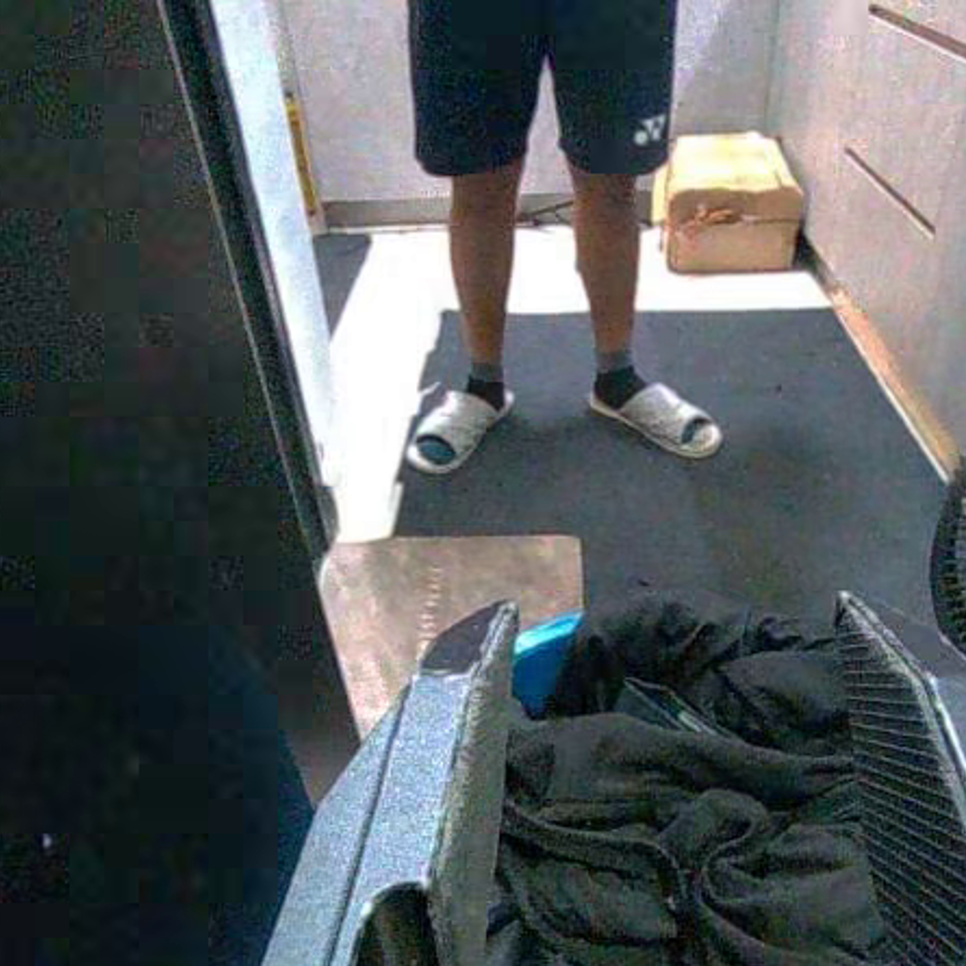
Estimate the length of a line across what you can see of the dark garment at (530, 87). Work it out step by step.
True size ≈ 32.2 cm
Edge pixels: (413, 87), (671, 87)
Size in the image = 671 - 413 = 258 px
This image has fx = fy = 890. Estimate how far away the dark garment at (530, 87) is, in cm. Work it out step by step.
Distance = focal length * true size / size in the image = 890 * 32.2 / 258 = 111.1 cm
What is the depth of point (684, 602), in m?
0.453
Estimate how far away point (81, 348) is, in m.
0.216
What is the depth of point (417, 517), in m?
1.234
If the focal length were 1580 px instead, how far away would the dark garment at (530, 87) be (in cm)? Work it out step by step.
Distance = focal length * true size / size in the image = 1580 * 32.2 / 258 = 197.2 cm
